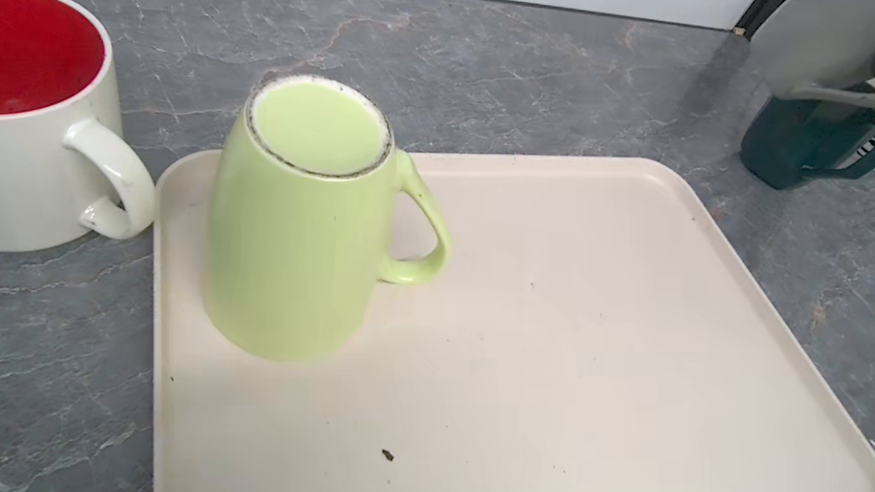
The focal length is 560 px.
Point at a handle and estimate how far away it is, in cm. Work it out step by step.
Location: (122, 220)
Edges: (99, 122), (124, 238)
Size in the image = √((124 − 99)² + (238 − 122)²) = 119 px
Physical size ≈ 5.3 cm
Distance = focal length × physical size / size in the image = 560 × 5.3 / 119 = 24.9 cm
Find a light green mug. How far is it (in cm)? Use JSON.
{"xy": [312, 174], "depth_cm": 20.2}
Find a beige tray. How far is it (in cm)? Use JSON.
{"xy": [590, 390], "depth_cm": 31.0}
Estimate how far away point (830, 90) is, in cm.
39.6
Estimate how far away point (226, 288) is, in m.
0.25
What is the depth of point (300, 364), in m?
0.27
